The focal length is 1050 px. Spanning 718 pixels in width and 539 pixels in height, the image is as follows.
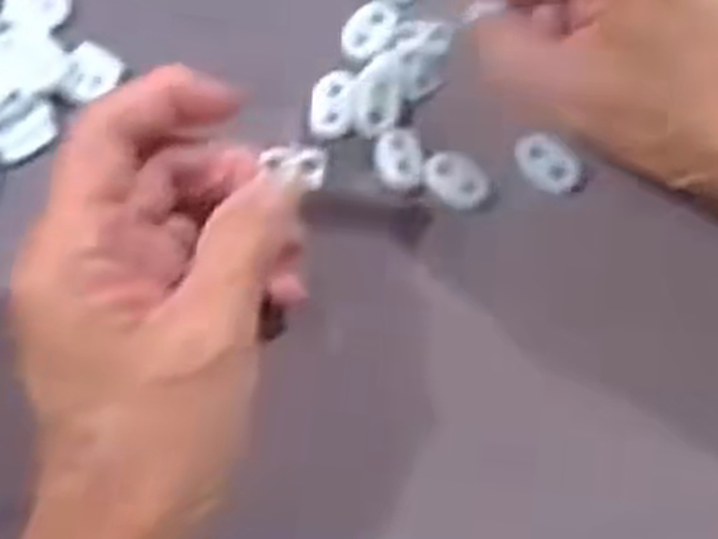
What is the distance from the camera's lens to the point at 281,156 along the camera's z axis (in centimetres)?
30.7

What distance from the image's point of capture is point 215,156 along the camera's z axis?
0.997 ft

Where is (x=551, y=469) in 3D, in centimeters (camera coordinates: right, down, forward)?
(6.0, 6.1, 32.4)

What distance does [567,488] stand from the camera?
32.3cm

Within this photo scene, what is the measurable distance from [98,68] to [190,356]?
0.461 ft

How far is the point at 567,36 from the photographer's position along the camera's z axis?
0.28 m

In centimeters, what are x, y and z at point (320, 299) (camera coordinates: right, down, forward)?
(-1.1, 0.9, 34.0)

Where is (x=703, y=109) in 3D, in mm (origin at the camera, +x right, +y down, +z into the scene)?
(89, -41, 261)

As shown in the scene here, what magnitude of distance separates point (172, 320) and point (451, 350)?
0.313 feet

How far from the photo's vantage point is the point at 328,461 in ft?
1.08

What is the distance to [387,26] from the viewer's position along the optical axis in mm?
360

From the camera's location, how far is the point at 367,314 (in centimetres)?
33.8

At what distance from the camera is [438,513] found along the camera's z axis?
1.055 feet

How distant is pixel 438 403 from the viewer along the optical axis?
1.080 feet
